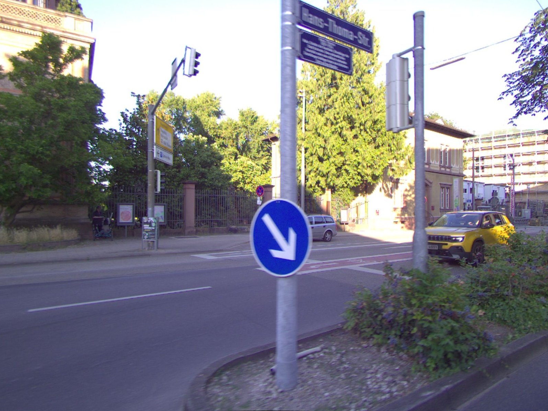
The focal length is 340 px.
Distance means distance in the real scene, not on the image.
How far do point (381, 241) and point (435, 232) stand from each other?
773cm

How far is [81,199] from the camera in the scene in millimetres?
15605

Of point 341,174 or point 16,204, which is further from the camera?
point 341,174

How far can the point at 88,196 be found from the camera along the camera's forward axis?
1480 centimetres

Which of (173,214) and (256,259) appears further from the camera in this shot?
(173,214)

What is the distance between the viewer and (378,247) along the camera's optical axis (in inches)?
556

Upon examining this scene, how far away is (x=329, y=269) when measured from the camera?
8530 mm

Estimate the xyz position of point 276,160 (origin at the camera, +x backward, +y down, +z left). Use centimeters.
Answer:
(-4046, -513, -28)

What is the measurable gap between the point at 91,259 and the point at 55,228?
11.5 ft

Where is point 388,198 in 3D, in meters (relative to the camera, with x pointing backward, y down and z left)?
(-30.85, -0.65, -10.44)

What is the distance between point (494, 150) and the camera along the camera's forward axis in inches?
2957

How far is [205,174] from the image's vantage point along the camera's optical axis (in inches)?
843

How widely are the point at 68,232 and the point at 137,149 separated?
10.0 meters

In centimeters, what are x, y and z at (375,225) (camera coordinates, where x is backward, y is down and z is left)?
(-2923, 170, -881)

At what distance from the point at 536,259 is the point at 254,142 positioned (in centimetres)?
5067

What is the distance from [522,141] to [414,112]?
8799 centimetres

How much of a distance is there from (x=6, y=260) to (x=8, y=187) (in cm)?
307

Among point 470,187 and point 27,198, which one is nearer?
point 27,198

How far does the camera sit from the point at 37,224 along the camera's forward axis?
15.5 meters

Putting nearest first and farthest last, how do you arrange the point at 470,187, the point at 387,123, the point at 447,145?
1. the point at 387,123
2. the point at 447,145
3. the point at 470,187

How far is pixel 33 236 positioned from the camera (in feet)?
41.8

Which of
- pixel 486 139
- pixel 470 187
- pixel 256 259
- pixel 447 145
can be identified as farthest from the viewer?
pixel 486 139

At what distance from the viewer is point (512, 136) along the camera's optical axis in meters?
74.5
